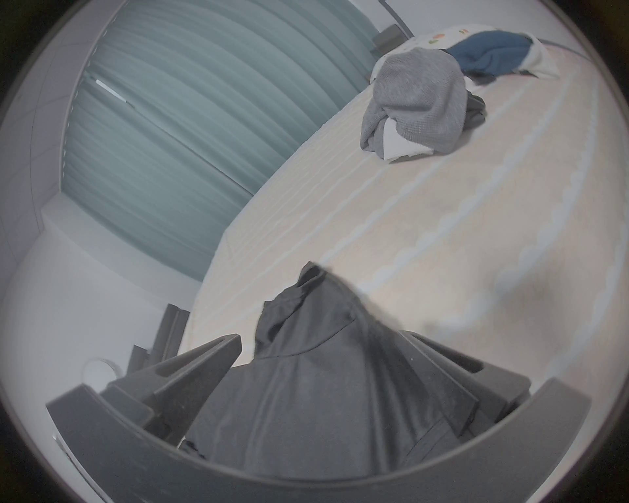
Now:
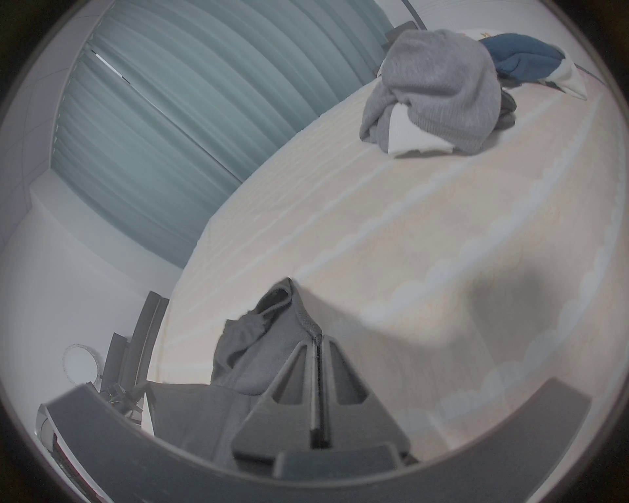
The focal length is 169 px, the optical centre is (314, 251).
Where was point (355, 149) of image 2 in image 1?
[358, 157]
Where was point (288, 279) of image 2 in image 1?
[312, 262]
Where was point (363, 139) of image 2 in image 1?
[363, 148]
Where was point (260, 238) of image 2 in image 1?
[284, 238]
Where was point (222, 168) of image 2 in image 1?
[233, 182]
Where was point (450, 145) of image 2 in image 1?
[430, 149]
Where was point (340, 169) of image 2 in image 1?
[347, 176]
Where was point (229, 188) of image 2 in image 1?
[240, 200]
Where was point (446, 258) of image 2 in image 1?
[429, 229]
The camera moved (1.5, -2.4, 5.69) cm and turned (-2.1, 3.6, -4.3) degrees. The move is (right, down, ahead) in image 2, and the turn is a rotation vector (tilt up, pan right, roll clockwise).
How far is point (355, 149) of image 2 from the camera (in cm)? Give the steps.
Same point in image 1: (358, 157)
Lens distortion: too large to triangulate
Depth ≈ 27.1 cm
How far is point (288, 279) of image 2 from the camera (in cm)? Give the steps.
Same point in image 1: (312, 262)
Lens distortion: small
With the camera's turn undone = (312, 262) rotated by (2.1, -3.6, 4.3) degrees = (301, 255)
Shift in y = 255 - 279 = -24 px
Pixels from centre = 255 - 251 = 4 px
Depth = (focal length * move down - pixels from centre * move ahead) / shift = (169 * (-2.4) - 4 * 5.69) / (-24) = (-405.6 - 22.76) / (-24) = -428.36 / (-24) = 17.8 cm
